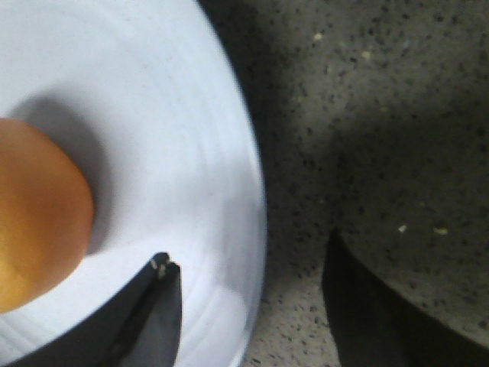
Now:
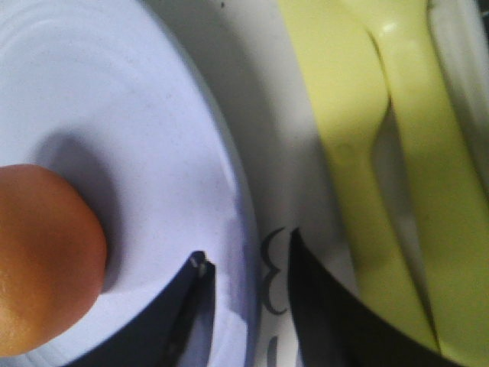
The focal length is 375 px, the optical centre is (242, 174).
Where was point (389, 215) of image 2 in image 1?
out of view
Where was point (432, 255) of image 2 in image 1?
out of view
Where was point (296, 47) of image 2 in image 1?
out of view
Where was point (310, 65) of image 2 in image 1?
out of view
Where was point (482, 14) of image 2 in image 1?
out of view
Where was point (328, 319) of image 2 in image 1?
on the gripper
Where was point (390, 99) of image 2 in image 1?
out of view
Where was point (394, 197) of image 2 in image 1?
out of view
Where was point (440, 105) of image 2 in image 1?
out of view
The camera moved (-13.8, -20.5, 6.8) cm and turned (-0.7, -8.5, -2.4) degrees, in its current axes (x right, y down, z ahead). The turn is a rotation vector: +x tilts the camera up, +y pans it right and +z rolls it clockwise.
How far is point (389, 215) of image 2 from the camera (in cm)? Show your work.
Match in image 1: out of view, so can't triangulate
Depth ≈ 10.3 cm
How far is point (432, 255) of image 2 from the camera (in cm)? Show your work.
Match in image 1: out of view, so can't triangulate
Depth ≈ 9.8 cm
